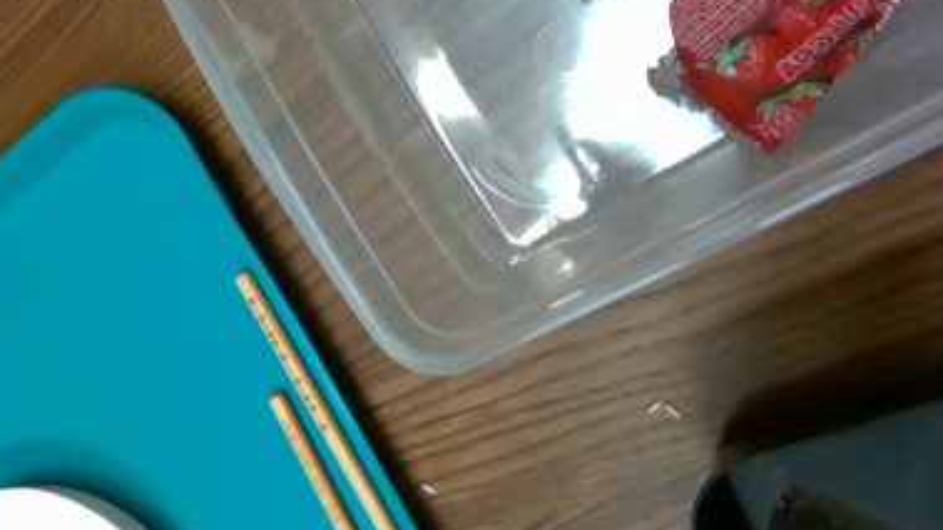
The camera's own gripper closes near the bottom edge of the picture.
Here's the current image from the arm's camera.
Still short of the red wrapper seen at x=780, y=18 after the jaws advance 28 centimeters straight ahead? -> no
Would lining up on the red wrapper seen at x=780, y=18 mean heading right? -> yes
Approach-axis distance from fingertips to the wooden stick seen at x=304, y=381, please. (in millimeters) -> 203 millimeters.
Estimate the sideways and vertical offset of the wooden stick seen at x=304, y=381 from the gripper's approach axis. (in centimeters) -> Shift 2.8 centimeters left and 12.4 centimeters down.
